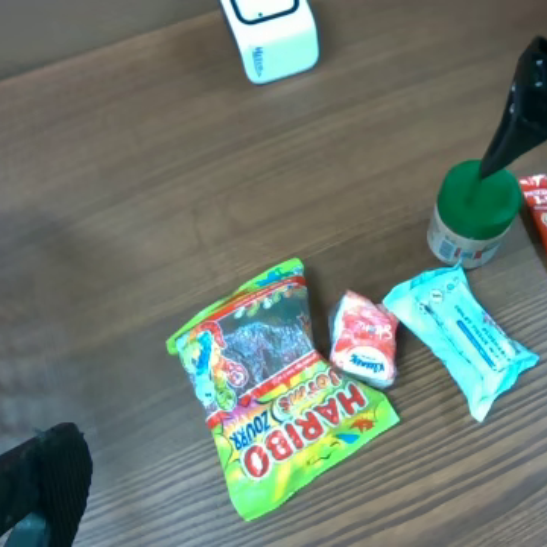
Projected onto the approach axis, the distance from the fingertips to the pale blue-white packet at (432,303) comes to 0.288 m.
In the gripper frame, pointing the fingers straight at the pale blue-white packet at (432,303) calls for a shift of 0.079 m to the right and 0.130 m down.
